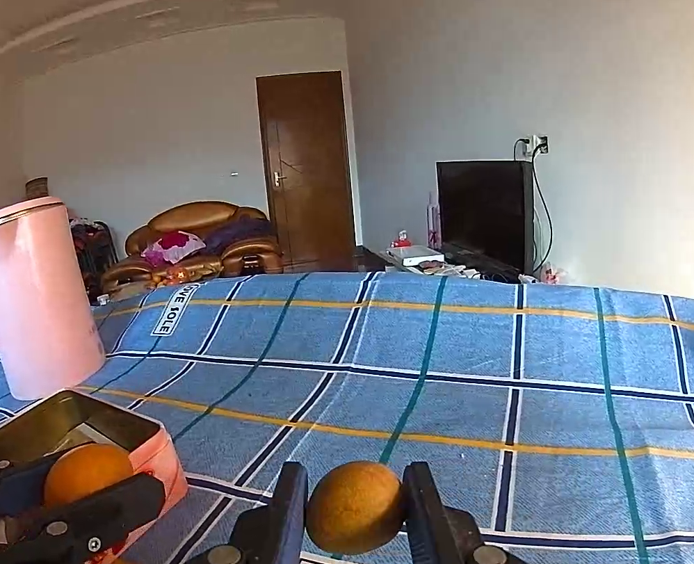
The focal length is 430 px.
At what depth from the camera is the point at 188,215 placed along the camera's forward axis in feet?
12.426

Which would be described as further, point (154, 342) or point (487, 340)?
point (154, 342)

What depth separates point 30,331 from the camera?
371 mm

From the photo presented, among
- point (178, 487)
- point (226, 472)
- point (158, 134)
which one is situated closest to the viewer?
point (178, 487)

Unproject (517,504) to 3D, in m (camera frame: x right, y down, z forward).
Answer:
(0.094, 0.118, 0.197)

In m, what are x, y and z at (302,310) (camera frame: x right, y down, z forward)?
(-0.046, 0.029, 0.435)

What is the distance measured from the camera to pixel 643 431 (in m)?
0.232

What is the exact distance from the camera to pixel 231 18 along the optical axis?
12.145 ft

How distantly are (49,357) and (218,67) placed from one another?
436.3 cm

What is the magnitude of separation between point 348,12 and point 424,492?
15.603 feet

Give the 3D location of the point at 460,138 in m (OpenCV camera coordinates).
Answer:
(0.614, -0.812, 2.224)

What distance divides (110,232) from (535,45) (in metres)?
4.010

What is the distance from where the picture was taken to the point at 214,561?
6.7 cm

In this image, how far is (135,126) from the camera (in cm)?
382.1

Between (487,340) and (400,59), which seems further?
(400,59)

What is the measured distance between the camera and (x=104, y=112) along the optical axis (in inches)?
145.46

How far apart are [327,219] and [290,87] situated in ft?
4.961

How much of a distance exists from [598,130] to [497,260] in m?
0.710

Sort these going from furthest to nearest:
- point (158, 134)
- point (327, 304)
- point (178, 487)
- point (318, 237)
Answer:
point (318, 237) → point (158, 134) → point (327, 304) → point (178, 487)

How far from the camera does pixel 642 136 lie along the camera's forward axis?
1.041 metres

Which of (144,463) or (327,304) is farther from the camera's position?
(327,304)

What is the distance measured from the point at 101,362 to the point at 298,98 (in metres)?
4.320

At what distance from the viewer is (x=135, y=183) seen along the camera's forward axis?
3.935 m
